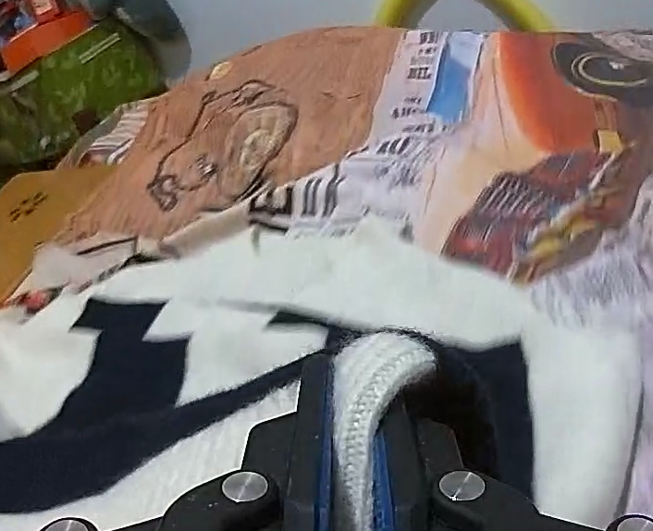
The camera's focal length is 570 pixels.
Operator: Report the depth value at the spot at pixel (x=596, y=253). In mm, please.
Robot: 323 mm
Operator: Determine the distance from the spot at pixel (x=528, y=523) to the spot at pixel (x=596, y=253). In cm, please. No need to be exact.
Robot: 29 cm
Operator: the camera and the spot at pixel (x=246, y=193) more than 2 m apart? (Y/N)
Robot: N
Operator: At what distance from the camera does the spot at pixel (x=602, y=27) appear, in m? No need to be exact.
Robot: 1.23 m
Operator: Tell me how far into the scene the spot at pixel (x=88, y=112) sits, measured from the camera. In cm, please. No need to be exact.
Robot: 125 cm
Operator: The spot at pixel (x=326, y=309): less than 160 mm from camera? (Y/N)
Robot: N
